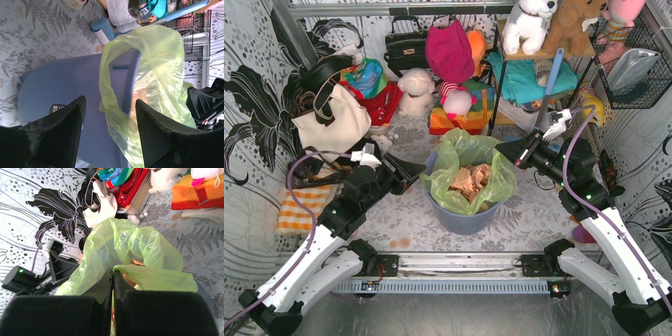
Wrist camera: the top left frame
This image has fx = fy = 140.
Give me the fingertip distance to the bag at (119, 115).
20 millimetres.
